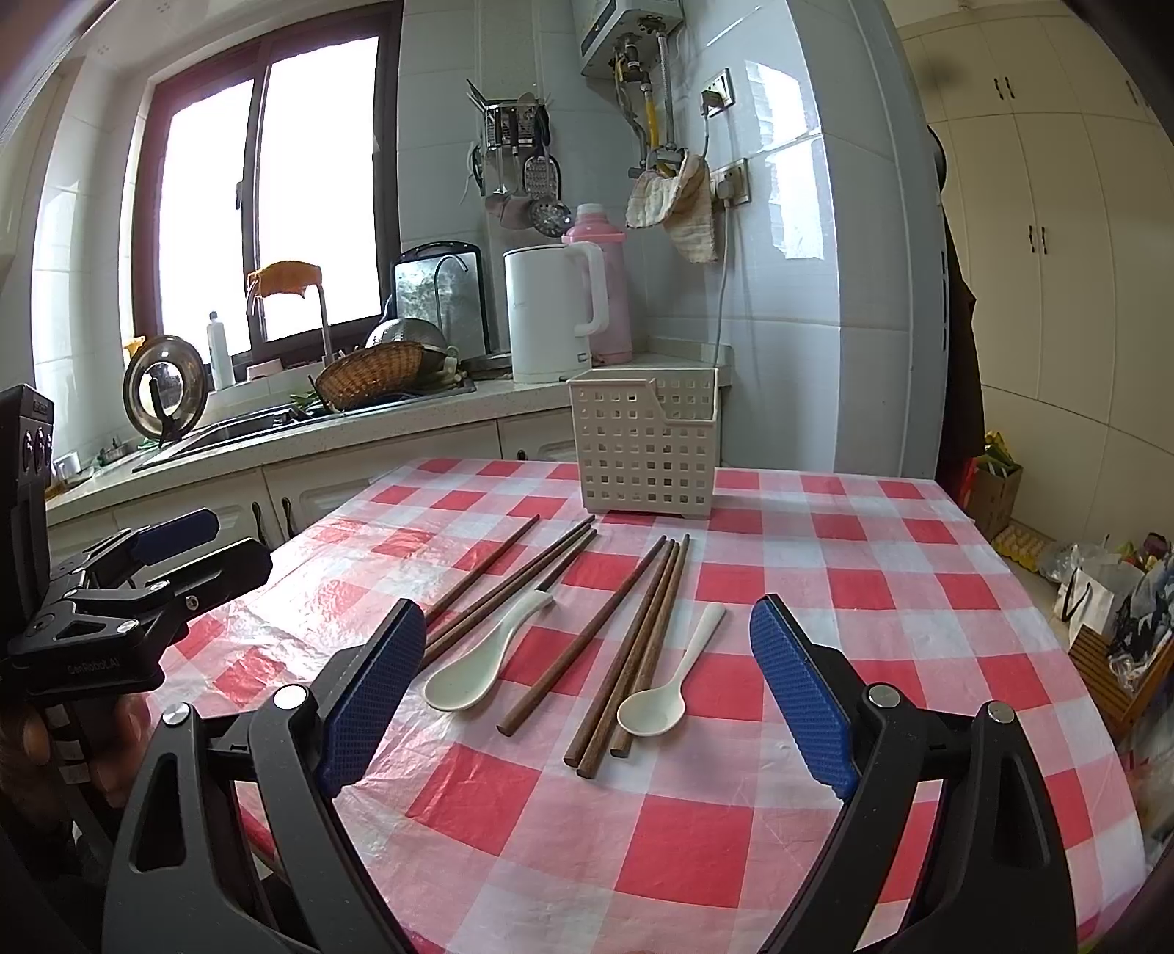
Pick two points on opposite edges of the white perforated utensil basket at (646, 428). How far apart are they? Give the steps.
True size ≈ 14.8 cm
Edge pixels: (576, 442), (719, 442)
Size in the image = 719 − 576 = 143 px
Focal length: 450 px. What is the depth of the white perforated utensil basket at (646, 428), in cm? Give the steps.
Depth = focal length × true size / size in the image = 450 × 14.8 / 143 = 46.6 cm
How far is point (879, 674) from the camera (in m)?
0.238
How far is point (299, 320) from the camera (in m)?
1.174
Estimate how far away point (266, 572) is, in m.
0.141
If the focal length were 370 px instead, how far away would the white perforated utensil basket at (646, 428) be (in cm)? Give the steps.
Depth = focal length × true size / size in the image = 370 × 14.8 / 143 = 38.3 cm
